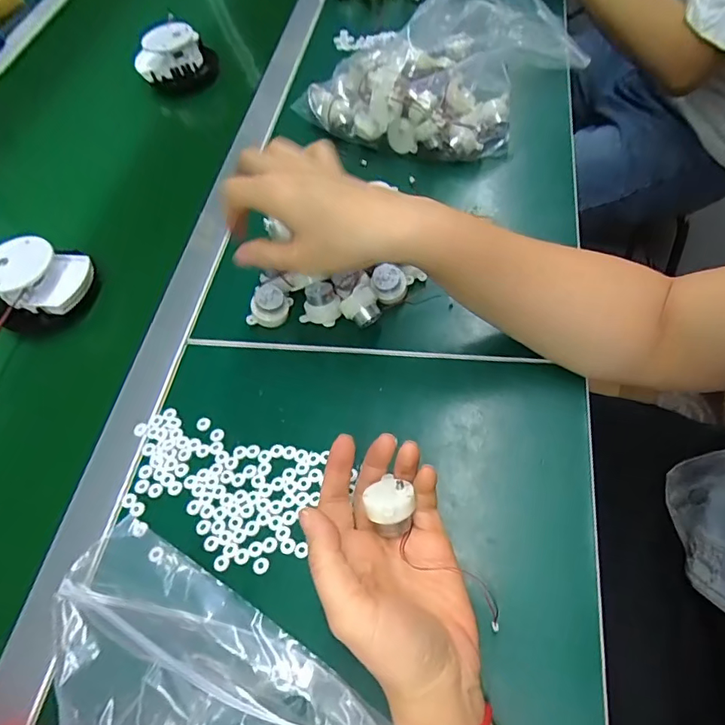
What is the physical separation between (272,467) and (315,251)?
16.4 centimetres

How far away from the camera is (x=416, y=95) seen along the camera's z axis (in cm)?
51.2

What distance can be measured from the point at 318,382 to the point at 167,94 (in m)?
0.511

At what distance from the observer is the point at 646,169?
0.728 metres

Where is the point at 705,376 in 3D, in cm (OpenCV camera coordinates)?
(24.5, 1.0, 31.4)

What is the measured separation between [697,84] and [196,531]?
2.654 ft

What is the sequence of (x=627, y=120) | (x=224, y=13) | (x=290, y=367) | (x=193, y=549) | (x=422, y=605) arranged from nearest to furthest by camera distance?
1. (x=422, y=605)
2. (x=193, y=549)
3. (x=290, y=367)
4. (x=627, y=120)
5. (x=224, y=13)

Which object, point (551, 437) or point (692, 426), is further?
point (692, 426)

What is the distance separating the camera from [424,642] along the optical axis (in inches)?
8.99

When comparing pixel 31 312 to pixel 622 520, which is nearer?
pixel 622 520

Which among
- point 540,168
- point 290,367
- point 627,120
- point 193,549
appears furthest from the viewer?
point 627,120

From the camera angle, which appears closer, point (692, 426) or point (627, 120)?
point (692, 426)

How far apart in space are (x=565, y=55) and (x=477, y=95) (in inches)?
7.64

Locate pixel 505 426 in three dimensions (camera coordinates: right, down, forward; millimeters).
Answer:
(113, 52, 362)

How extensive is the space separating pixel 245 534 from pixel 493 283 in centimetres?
25.5

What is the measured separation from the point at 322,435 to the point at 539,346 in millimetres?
184

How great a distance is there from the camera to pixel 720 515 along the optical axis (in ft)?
1.137

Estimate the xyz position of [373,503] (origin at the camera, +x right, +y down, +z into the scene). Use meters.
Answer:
(0.007, 0.087, 0.288)

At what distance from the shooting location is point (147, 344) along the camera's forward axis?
0.468m

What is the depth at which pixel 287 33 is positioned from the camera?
2.669 ft

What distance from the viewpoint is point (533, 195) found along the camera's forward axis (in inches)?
20.07

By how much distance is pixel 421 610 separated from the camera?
0.253m

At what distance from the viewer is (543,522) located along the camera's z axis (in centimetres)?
32.8
